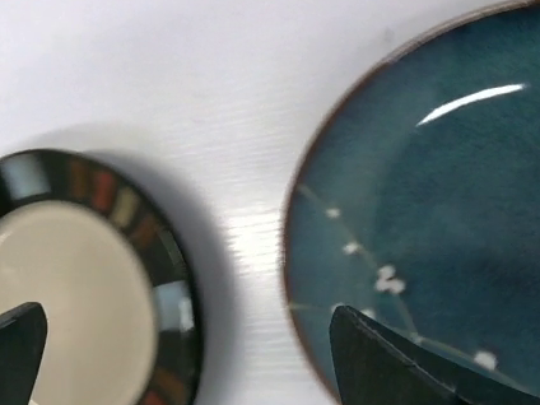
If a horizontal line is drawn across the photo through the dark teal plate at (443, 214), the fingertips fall below it.
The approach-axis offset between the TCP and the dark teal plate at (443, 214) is 9.1 cm.
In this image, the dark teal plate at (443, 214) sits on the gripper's right.
